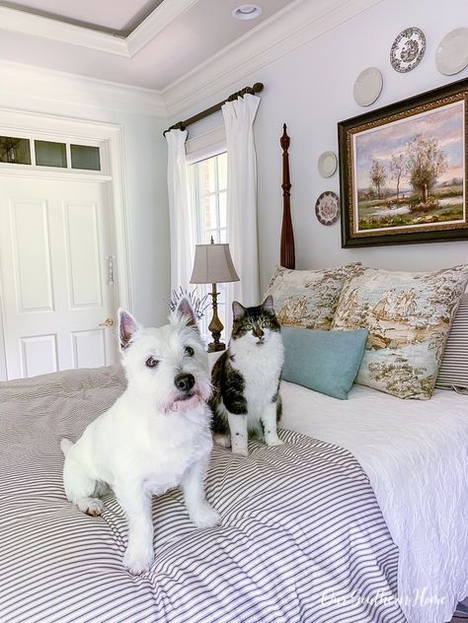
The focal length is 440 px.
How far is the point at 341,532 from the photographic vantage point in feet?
3.29

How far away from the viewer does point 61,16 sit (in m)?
2.96

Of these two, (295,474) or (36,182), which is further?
(36,182)

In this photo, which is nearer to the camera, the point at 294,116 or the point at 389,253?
the point at 389,253

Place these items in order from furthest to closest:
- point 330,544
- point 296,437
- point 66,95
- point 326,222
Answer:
point 66,95
point 326,222
point 296,437
point 330,544

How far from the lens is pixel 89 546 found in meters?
0.88

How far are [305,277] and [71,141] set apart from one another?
2.72 m

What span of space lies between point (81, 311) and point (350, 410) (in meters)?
3.01

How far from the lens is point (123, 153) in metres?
4.02

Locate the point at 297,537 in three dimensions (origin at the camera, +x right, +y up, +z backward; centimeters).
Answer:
(14, -48, -95)

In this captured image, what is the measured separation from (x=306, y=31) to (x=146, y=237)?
2.18m

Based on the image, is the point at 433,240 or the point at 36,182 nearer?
the point at 433,240

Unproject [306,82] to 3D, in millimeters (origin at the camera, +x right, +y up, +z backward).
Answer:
(465, 1470, -2848)

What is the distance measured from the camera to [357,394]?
175 cm

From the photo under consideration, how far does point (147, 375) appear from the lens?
0.93 m

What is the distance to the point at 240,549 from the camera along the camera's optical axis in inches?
35.0

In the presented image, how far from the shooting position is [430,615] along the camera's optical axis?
1.16 m

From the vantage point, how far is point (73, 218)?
3.91 metres

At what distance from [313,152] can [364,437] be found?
6.81ft

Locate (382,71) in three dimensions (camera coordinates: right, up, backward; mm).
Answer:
(801, 1295, -2396)

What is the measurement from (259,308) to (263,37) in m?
2.34

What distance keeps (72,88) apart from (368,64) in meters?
2.47

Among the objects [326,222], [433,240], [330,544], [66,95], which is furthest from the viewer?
[66,95]
